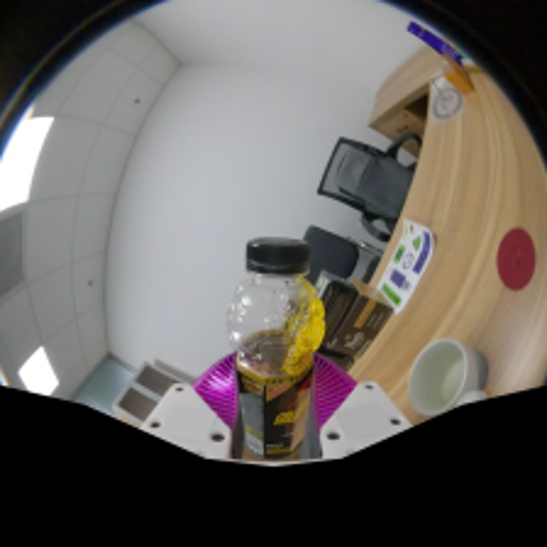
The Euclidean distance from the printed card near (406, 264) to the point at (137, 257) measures 2.07 meters.
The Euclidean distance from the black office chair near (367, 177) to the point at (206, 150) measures 1.23 meters.
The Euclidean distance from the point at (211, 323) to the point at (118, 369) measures 1.83 meters.
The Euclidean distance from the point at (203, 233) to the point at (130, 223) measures 0.81 meters.
